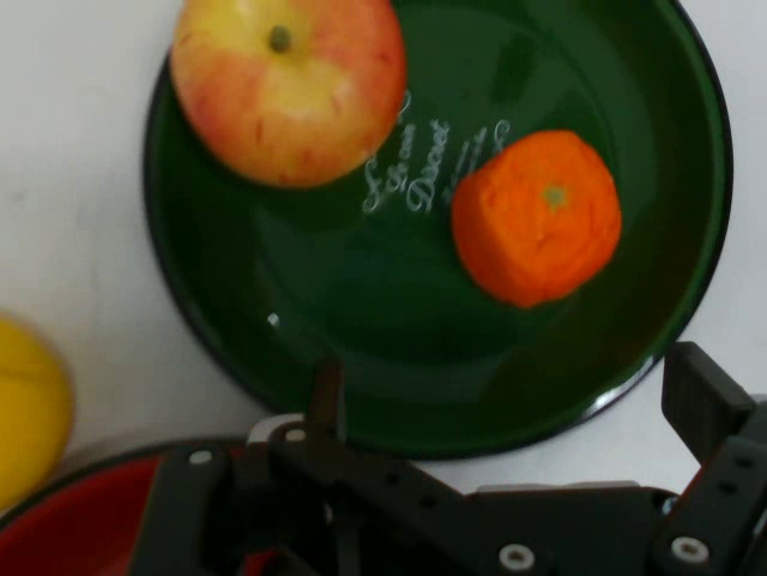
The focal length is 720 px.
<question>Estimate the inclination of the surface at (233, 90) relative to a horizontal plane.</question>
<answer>approximately 11°</answer>
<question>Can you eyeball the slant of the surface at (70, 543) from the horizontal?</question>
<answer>approximately 48°</answer>
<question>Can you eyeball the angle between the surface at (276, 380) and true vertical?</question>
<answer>approximately 30°</answer>
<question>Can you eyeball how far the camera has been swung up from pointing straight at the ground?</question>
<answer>approximately 8°</answer>
